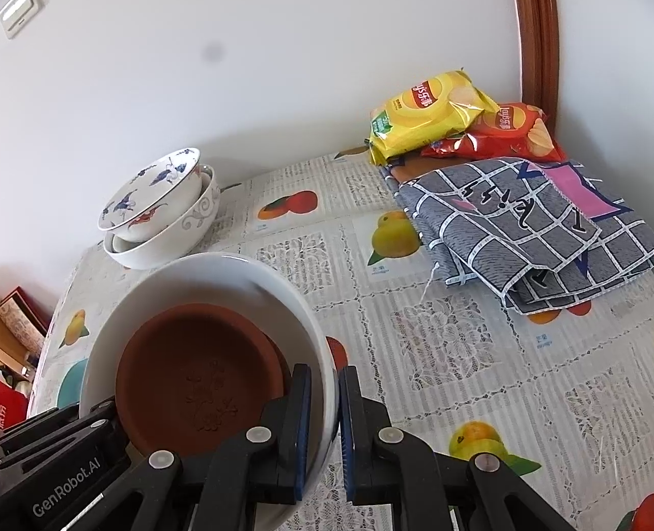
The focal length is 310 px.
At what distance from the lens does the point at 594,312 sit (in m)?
0.216

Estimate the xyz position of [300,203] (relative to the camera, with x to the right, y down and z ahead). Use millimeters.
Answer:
(-36, -84, 421)

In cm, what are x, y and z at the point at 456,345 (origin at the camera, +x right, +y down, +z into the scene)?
(10.8, 6.5, 24.0)

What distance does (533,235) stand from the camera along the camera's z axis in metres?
0.259

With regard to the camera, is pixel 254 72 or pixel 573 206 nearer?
pixel 573 206

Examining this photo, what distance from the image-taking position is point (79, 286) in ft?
1.478

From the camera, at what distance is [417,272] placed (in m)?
0.300

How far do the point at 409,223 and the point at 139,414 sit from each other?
12.26 inches

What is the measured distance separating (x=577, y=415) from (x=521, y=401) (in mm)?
54

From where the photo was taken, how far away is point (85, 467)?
56mm

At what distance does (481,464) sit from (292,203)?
0.399 metres

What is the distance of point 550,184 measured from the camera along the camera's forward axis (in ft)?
0.910

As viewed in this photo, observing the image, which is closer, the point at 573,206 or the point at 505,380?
the point at 505,380

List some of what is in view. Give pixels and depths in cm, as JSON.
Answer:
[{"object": "grey checked cloth", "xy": [532, 233], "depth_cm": 26.1}, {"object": "yellow chip bag", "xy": [430, 111], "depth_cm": 35.4}, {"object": "red chip bag", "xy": [507, 136], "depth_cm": 33.8}, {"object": "clay dishes", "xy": [196, 375], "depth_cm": 12.0}]

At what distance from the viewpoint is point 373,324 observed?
0.271m

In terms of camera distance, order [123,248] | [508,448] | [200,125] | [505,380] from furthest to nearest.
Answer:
[200,125], [123,248], [505,380], [508,448]

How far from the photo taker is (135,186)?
17.19 inches

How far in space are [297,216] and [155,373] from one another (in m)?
0.309
